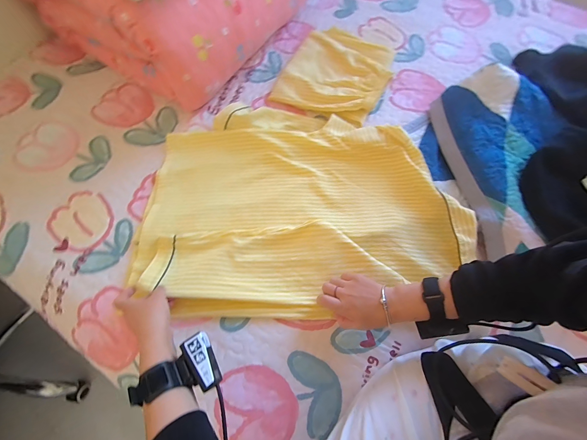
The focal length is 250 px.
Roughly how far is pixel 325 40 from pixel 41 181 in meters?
0.77

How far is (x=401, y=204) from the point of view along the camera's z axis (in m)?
0.52

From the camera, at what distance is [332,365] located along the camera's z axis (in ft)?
1.44

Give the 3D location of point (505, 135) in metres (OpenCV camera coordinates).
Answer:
(0.438, -0.173, 0.516)

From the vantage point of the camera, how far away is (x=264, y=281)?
1.573 ft

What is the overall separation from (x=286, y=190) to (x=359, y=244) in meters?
0.19

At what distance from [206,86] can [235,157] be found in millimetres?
170

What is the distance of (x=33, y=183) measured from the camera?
0.55 m

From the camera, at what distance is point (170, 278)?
1.506 feet

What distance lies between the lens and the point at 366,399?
0.37 meters

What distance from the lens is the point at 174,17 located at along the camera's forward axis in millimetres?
458

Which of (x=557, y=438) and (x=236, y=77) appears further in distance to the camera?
(x=236, y=77)

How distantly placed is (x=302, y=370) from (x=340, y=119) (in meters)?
0.53

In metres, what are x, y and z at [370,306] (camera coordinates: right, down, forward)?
(0.124, 0.138, 0.400)

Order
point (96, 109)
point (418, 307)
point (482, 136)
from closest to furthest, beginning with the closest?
point (418, 307) < point (482, 136) < point (96, 109)

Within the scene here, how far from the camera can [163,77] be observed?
0.56 meters

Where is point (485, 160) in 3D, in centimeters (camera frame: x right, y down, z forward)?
(38.8, -12.0, 50.4)

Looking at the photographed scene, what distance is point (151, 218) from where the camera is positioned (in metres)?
0.52

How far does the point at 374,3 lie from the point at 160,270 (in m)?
0.94

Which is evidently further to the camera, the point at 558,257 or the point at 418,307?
the point at 418,307

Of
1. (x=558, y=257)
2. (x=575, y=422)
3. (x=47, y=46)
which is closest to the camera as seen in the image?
(x=575, y=422)

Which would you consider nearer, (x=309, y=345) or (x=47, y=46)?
(x=309, y=345)

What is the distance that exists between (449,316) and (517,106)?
1.584ft
